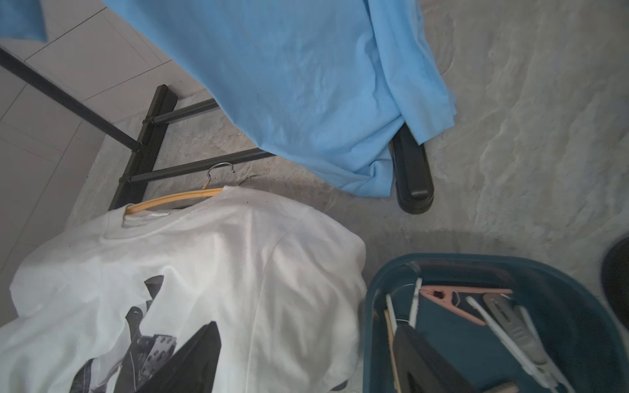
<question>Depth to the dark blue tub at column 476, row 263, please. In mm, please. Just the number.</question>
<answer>193</answer>
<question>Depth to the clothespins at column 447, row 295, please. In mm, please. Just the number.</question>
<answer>226</answer>
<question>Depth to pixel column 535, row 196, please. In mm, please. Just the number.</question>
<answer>246</answer>
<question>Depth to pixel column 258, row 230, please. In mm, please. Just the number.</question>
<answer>211</answer>
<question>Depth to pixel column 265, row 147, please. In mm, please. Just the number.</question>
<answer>236</answer>
